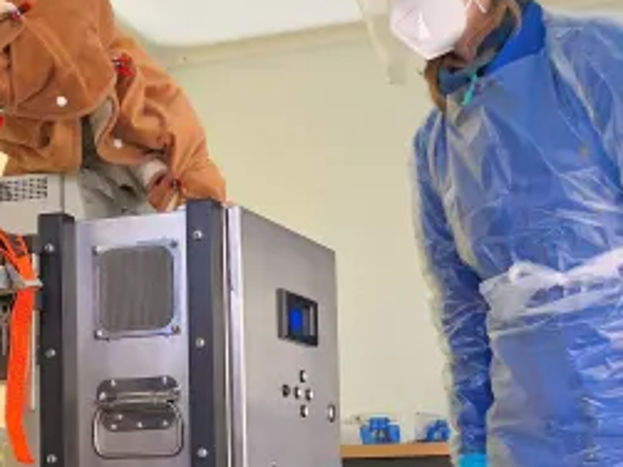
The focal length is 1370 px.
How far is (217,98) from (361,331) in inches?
36.1

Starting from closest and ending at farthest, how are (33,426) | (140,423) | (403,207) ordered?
1. (140,423)
2. (33,426)
3. (403,207)

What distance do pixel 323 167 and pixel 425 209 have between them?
2.22 metres

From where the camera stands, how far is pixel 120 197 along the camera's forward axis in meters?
1.93

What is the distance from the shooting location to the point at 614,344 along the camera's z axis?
5.75ft

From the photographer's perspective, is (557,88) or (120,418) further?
(557,88)

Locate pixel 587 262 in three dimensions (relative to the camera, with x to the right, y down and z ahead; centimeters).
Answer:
(35, 4, 177)

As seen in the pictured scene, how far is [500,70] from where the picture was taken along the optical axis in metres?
1.85

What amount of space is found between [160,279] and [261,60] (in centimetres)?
297

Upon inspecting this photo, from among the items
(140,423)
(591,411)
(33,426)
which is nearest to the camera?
(140,423)

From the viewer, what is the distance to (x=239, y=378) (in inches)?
58.4

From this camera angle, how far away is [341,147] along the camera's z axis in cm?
424

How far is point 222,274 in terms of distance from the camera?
1482 millimetres

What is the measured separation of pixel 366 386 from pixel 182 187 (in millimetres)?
2236

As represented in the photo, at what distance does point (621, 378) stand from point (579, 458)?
0.37ft

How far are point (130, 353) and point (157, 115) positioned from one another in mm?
513

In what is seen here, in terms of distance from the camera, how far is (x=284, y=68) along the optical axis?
4.37 m

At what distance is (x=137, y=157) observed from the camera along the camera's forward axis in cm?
189

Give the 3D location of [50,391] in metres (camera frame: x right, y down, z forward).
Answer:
(-0.29, 0.17, 1.49)

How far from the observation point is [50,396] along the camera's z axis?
4.89 feet

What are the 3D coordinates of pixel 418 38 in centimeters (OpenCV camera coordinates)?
(15, -27, 189)

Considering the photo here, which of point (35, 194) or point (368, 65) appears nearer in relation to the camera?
point (35, 194)

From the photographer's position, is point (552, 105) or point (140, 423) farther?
point (552, 105)
